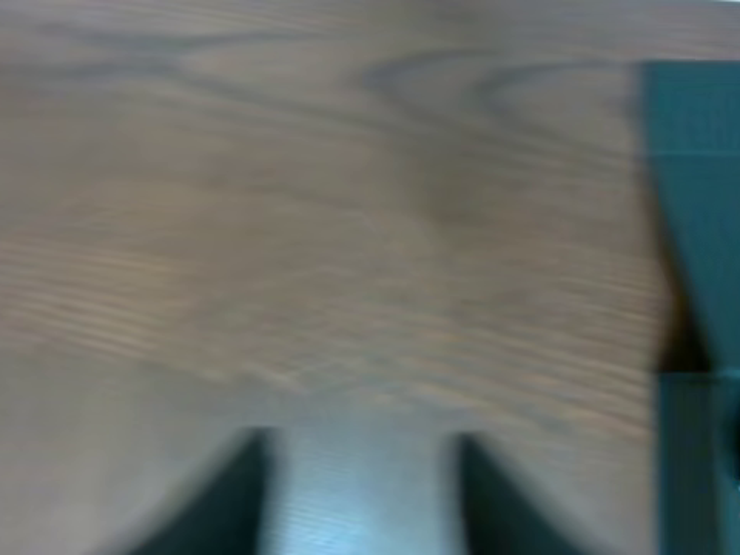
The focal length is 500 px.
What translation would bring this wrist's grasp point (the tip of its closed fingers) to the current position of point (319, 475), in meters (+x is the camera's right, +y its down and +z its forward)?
(-0.034, 0.108, 0.261)

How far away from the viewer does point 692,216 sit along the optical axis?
366 mm

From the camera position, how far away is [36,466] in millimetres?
371

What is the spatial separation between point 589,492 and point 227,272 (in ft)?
1.003

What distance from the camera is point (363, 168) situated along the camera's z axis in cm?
39.6

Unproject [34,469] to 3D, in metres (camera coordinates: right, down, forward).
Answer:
(-0.253, 0.144, 0.371)

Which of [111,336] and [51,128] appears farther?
[51,128]

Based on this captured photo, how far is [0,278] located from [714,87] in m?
0.587

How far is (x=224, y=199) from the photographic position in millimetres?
400

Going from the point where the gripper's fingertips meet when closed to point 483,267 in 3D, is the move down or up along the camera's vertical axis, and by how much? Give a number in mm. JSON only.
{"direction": "up", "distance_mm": 41}

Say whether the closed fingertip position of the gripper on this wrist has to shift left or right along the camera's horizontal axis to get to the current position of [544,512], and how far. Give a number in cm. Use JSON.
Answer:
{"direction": "right", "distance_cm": 12.1}

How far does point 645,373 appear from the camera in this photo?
0.353 meters

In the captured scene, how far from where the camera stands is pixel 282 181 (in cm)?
39.9

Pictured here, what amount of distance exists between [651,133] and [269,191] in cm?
30.0

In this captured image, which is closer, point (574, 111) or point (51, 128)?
point (574, 111)

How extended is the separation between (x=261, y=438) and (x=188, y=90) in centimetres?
29.0

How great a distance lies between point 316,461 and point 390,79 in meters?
0.303

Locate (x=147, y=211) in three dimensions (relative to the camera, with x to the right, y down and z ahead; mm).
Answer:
(-180, -53, 402)

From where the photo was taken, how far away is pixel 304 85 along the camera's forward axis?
41.3 centimetres

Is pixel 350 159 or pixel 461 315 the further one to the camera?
pixel 350 159

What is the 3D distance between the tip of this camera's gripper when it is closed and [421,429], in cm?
27.5

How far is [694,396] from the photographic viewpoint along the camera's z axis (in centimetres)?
31.2

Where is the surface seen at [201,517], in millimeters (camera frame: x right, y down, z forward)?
(-21, 29, 61)

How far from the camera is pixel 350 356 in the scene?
0.370m

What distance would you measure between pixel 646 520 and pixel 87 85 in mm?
551
